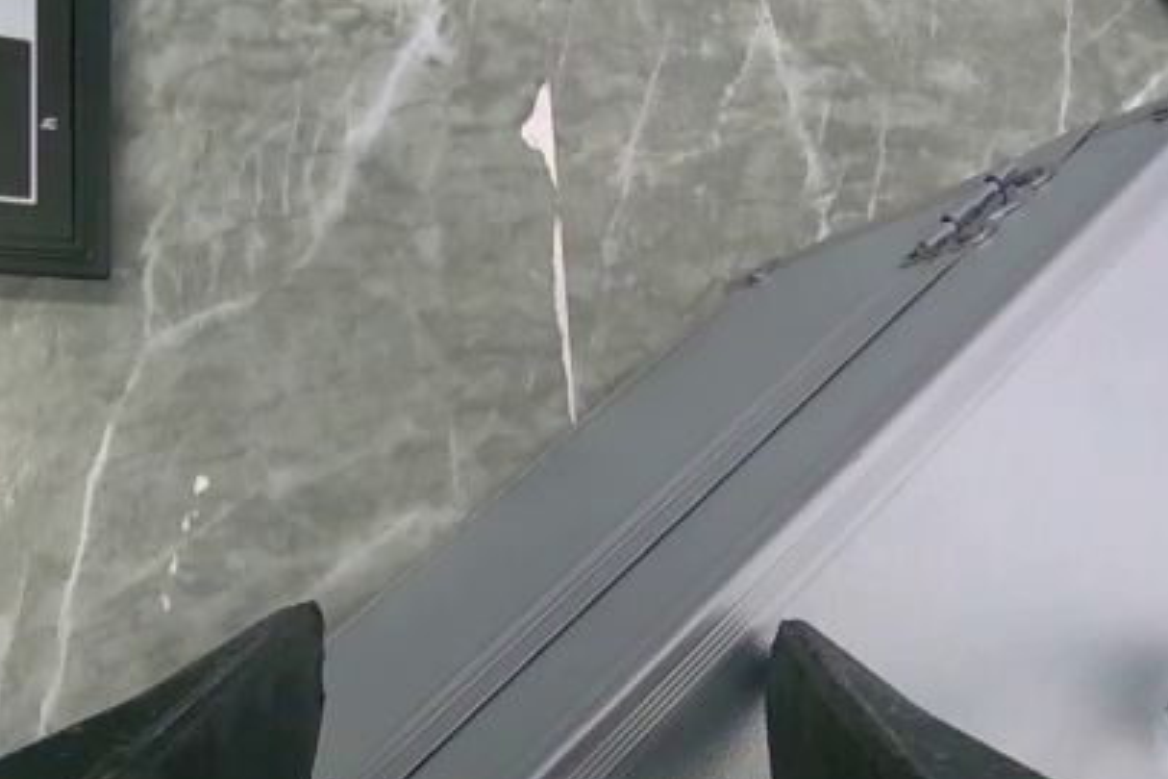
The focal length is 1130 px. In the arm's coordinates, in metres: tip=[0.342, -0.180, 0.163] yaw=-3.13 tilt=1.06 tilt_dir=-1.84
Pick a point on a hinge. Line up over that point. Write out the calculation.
Hinge: pixel (1005, 194)
Where the gripper would land: (458, 637)
Gap right in the picture ≈ 0.099 m
Gap up in the picture ≈ 0.085 m
Picture right, in the arm's axes = (cos(yaw), sin(yaw)) = (cos(-3.13), sin(-3.13)) = (-1.000, -0.012)
Picture up, in the arm's axes = (-sin(yaw), cos(yaw)) = (0.012, -1.000)
Move = gap right · picture right + gap up · picture up = 0.099 · (-1.000, -0.012) + 0.085 · (0.012, -1.000) = (-0.098, -0.086) m
Goal = tip + move = (0.342, -0.180) + (-0.098, -0.086) = (0.244, -0.266) m
Length of the move = √((-0.098)² + (-0.086)²) = 0.130 m
Lined up to begin with (within 0.02 m)? 0.130 ≥ 0.02, so no
